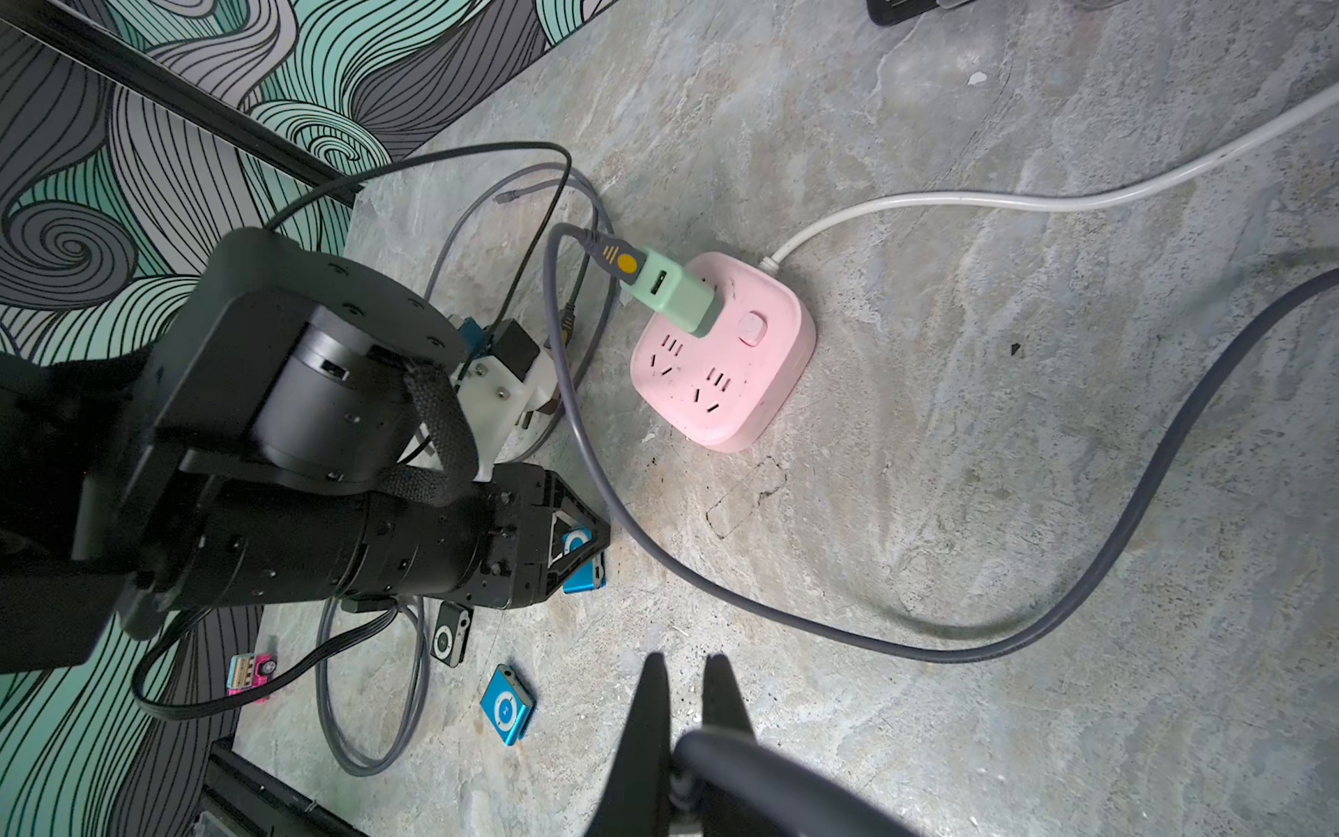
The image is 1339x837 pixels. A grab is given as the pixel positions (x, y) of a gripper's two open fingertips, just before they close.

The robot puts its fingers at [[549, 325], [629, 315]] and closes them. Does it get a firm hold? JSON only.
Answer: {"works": true}

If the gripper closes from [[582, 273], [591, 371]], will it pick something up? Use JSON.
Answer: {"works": false, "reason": "too_narrow"}

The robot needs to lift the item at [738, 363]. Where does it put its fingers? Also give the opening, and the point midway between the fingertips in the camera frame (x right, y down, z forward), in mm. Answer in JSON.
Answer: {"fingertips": [[551, 408], [618, 304]], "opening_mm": 61, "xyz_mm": [-49, -27, 240]}

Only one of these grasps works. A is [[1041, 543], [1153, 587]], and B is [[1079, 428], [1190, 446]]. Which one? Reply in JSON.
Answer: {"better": "A", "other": "slips"}

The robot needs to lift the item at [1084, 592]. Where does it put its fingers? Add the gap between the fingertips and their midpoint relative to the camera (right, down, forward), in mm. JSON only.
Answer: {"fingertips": [[1055, 536], [1135, 595]], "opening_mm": 30, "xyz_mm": [166, 56, 189]}

